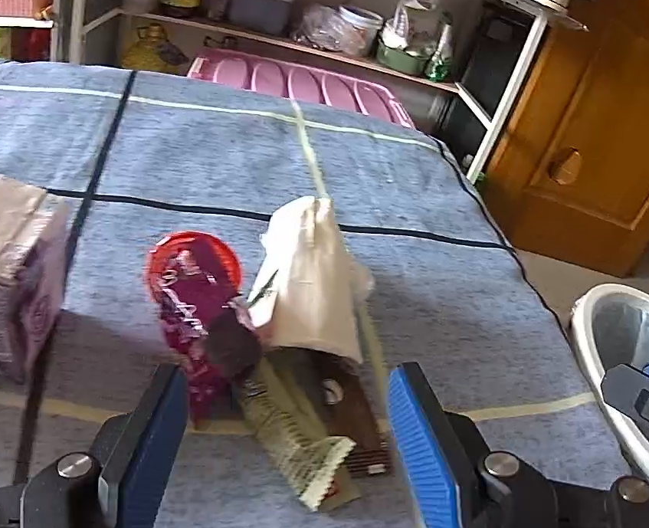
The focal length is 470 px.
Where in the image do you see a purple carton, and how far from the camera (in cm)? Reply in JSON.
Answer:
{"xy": [7, 282], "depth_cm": 13.3}

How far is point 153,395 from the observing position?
96 mm

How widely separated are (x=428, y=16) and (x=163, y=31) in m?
0.733

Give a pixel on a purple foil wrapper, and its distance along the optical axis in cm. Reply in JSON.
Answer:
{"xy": [198, 320], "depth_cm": 16.7}

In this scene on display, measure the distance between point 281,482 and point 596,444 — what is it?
0.196 m

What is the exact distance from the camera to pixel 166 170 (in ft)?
1.062

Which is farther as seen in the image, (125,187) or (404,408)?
(125,187)

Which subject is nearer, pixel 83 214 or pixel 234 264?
pixel 234 264

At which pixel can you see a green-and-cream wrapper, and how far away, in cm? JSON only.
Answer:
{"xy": [298, 443], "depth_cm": 18.1}

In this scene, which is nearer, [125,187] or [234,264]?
[234,264]

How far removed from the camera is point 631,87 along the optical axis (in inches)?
42.85

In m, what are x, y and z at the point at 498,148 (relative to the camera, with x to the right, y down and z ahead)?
(0.499, -0.324, 1.251)

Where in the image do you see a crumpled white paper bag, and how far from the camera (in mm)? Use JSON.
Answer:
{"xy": [313, 290], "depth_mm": 207}

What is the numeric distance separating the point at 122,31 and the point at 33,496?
54.86 inches

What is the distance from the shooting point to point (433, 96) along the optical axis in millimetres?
1380

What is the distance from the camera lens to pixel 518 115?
46.37 inches

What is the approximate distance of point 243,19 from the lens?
3.656 feet

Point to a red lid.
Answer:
(158, 266)

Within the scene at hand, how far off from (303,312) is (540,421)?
162 millimetres

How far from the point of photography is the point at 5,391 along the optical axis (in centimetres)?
16.5

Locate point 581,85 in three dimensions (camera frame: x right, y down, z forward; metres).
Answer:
(0.721, -0.485, 1.101)

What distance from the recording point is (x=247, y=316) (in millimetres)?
182

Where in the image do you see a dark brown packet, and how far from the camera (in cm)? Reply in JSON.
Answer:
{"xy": [352, 420], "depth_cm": 20.8}
